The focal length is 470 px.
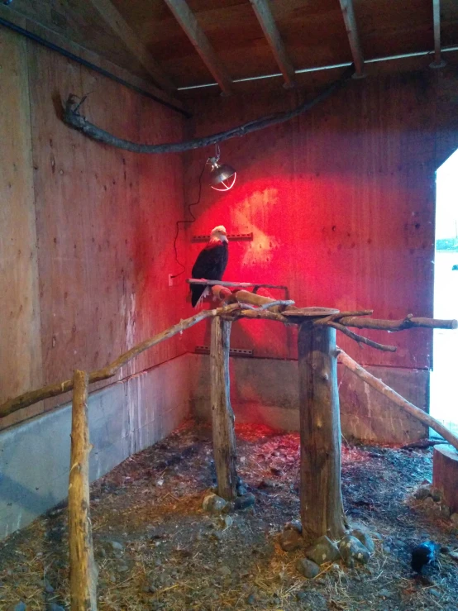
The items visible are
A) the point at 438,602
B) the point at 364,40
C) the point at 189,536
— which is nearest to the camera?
the point at 438,602

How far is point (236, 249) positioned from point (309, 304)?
0.88 metres

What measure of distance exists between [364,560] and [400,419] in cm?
187

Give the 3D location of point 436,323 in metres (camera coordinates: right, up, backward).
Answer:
(0.90, -0.08, -2.04)

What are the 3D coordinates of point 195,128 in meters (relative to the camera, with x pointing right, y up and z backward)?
(-0.33, 1.74, -4.66)

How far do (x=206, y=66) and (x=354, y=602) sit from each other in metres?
4.00

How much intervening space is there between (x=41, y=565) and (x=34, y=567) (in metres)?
0.04

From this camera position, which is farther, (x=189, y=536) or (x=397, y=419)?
(x=397, y=419)

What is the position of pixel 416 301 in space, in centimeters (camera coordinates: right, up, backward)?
(157, 3, -396)

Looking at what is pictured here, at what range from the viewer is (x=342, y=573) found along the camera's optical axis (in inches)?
90.5

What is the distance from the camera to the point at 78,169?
3303 mm

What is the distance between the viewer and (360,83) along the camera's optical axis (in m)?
4.02

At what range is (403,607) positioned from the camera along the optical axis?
209 cm

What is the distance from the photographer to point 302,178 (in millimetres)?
4262

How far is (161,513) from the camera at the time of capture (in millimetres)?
3002

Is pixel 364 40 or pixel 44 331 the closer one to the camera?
pixel 44 331

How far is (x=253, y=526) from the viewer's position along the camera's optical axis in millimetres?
2791

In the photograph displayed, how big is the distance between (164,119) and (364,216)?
2.03 m

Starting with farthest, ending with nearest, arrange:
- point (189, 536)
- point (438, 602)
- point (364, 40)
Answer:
point (364, 40) > point (189, 536) > point (438, 602)

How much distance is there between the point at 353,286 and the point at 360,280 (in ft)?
0.27

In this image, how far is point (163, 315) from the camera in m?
4.42

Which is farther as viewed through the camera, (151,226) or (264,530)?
(151,226)

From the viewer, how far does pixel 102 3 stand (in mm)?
3369
